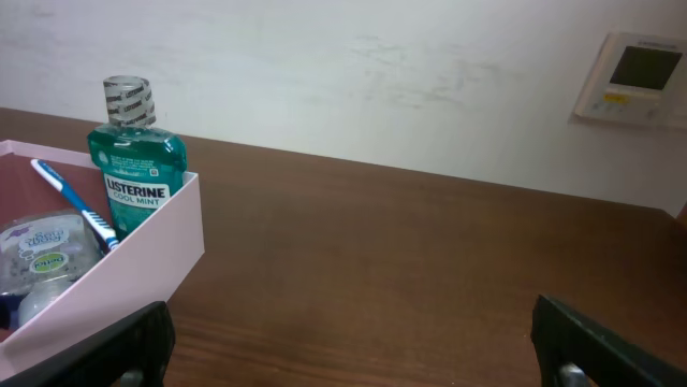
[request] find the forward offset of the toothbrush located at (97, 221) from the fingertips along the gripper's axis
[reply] 20.5 cm
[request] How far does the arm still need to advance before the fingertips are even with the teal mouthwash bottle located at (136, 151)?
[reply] 19.2 cm
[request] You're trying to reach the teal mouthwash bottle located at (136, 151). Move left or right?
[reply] Left
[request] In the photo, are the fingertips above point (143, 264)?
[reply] No
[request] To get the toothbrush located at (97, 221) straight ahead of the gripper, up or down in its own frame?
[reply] Down
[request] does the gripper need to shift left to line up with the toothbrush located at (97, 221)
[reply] Yes
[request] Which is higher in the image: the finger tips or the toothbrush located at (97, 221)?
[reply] The toothbrush located at (97, 221)
